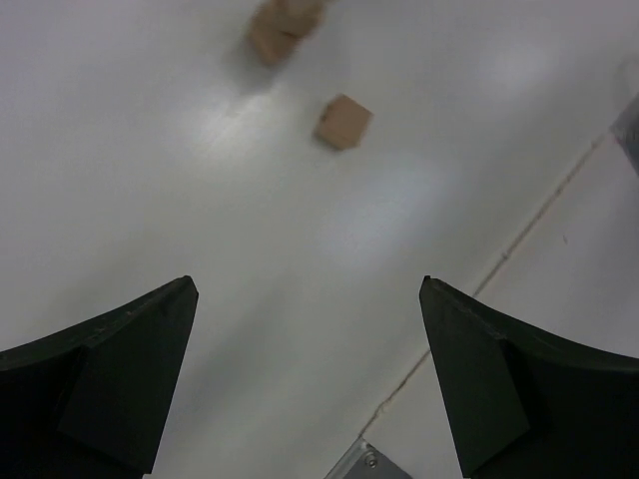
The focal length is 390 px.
[request] whats the distance gripper tips -> the plain wooden cube at pixel (342, 125)
(Unit: centimeters) Tell me briefly.
[reply] About 18.6 centimetres straight-line.
